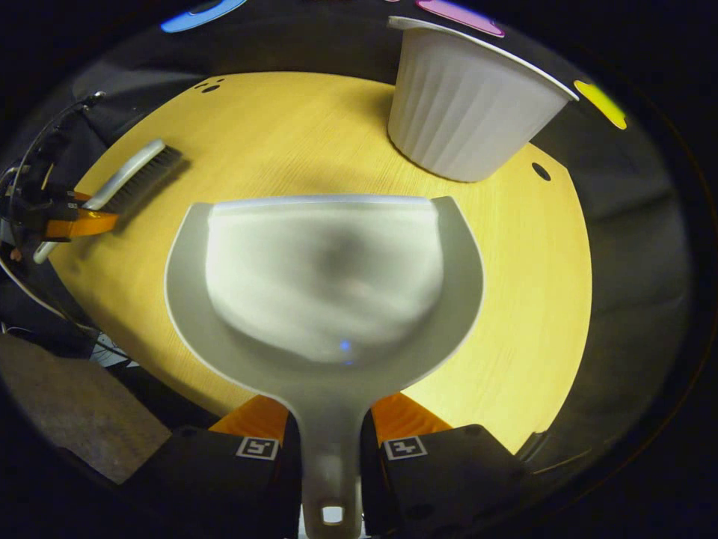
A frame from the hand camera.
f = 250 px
Input: Could you figure out which of the point at (320, 255) and the point at (182, 311) is farther away? Reply in plain English.
Output: The point at (320, 255) lies farther out.
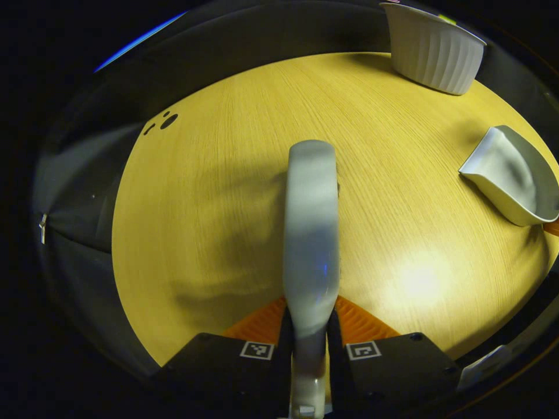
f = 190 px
Input: Could you figure out which of the point at (453, 256) and the point at (176, 220) is farther away? Reply in plain English.
Output: The point at (176, 220) lies farther out.
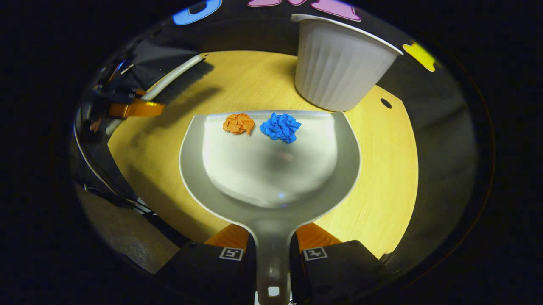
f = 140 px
Input: Could you figure out which of the point at (247, 115) and the point at (271, 74) is farther away? Reply in plain English.
Output: The point at (271, 74) lies farther out.
